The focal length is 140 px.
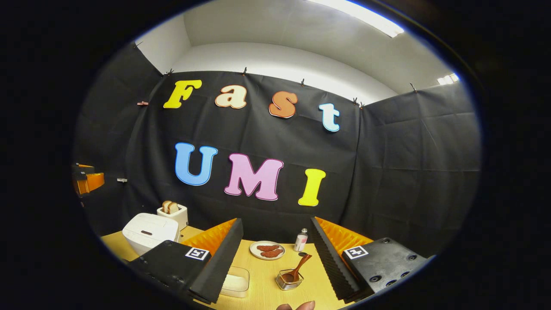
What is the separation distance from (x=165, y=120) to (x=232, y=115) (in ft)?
1.821

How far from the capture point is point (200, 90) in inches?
34.09

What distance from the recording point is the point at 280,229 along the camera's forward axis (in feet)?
2.858

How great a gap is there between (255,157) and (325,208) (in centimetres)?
67.0

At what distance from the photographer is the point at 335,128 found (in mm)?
1047

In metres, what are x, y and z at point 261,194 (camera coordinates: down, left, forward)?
(0.278, 0.099, 0.887)

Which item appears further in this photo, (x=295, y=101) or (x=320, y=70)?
(x=320, y=70)

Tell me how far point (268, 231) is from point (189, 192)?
0.649m

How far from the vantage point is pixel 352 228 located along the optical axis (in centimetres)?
79.4

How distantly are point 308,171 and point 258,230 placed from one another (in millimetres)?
598

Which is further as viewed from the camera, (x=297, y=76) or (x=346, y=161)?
(x=297, y=76)

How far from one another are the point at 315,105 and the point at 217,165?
936mm

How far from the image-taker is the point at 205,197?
83.0 centimetres

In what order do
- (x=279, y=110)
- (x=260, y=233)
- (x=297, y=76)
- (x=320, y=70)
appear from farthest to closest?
1. (x=320, y=70)
2. (x=297, y=76)
3. (x=279, y=110)
4. (x=260, y=233)

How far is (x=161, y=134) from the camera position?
74.8 cm

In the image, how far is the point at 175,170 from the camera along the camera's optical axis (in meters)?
0.796

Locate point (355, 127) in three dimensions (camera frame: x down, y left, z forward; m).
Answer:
(-0.322, -0.737, 1.093)

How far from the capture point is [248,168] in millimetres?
898

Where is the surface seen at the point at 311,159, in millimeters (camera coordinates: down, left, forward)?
(9, -251, 968)

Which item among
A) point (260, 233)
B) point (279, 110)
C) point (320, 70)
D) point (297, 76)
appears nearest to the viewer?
point (260, 233)

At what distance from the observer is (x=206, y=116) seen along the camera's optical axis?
890 mm

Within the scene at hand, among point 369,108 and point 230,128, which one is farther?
point 369,108

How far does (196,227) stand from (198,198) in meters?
0.283
